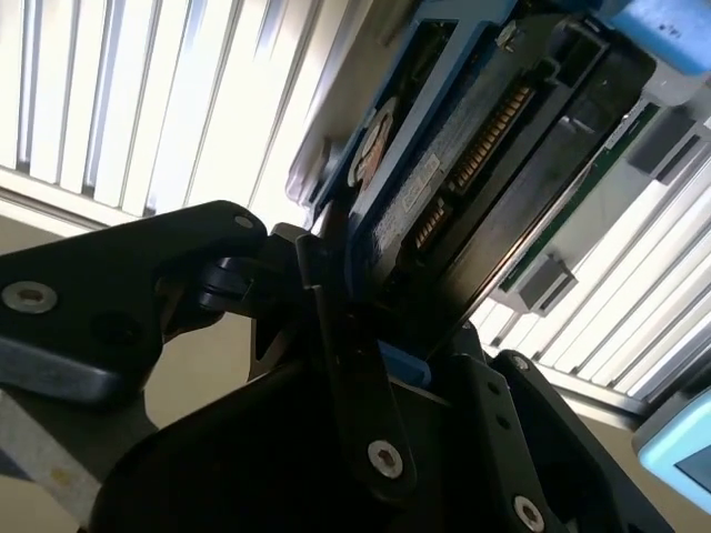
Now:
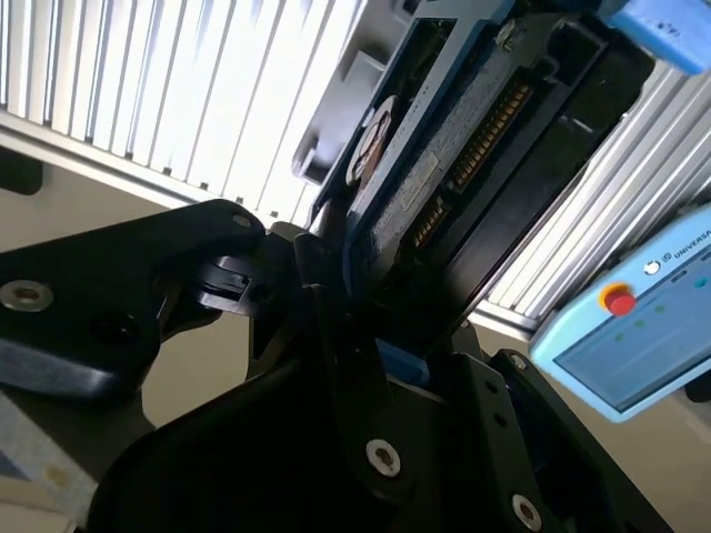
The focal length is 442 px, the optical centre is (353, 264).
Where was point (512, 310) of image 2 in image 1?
[608, 388]
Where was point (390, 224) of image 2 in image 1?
moved
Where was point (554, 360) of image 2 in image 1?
[675, 464]
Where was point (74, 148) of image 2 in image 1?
out of view
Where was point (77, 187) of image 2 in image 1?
hidden
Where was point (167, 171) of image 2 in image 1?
[87, 192]
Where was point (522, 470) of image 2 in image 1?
on the gripper
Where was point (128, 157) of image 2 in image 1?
[23, 169]
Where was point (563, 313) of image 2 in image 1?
[697, 403]
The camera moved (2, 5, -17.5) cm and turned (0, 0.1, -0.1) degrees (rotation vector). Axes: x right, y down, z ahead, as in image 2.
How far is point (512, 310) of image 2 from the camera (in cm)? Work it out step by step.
In image 1: (608, 388)
Lens distortion: small
Without the rotation = (608, 388) rotated by (0, -0.1, 0.1) degrees = (607, 388)
Shift in x = 607 − 512 = 95 px
Pixels from centre = 607 − 353 = 254 px
Depth = (focal length × move right − pixels from centre × move ahead) / shift = (442 × 2 − 254 × (-17.5)) / 95 = (884 − (-4445)) / 95 = 5329 / 95 = 56.1 cm
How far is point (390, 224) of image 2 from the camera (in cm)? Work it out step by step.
In image 1: it moved, so can't triangulate
Depth by eye ≈ 11.7 cm
